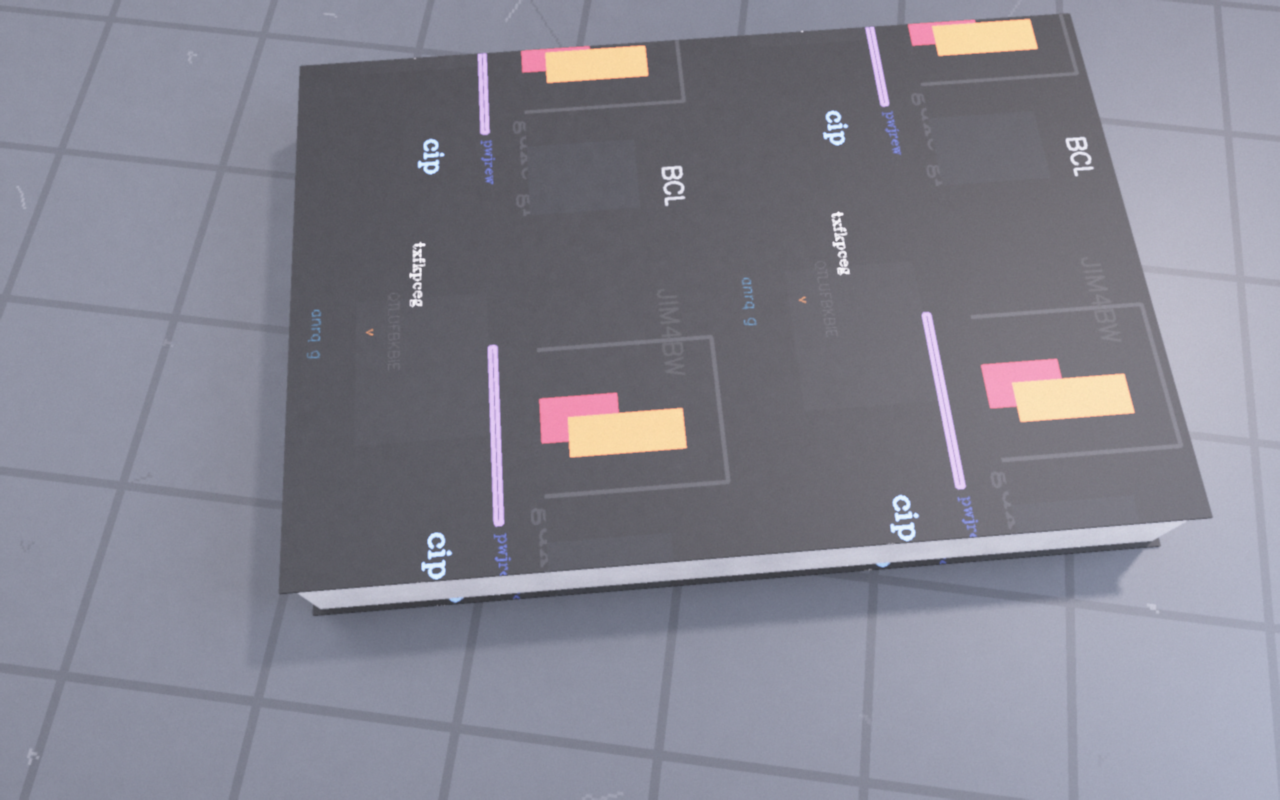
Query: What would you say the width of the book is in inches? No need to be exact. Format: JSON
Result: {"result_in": 6}
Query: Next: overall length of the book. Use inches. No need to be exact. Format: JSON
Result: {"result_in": 9}
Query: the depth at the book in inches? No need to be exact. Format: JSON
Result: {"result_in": 11}
